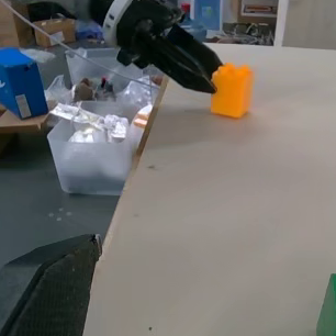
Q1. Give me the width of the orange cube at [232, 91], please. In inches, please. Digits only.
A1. 1.4

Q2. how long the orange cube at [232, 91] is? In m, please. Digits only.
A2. 0.050

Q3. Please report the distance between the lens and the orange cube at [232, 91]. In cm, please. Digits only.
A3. 40.7

